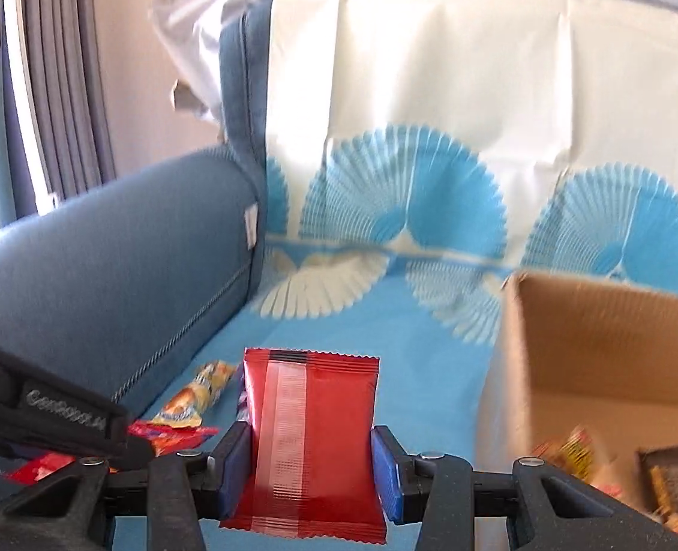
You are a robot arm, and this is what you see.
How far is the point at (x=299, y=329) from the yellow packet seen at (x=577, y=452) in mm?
~326 millimeters.

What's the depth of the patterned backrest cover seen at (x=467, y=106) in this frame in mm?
~536 millimeters.

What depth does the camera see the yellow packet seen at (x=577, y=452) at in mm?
~222 millimeters.

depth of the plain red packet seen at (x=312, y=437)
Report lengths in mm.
~134 millimeters.

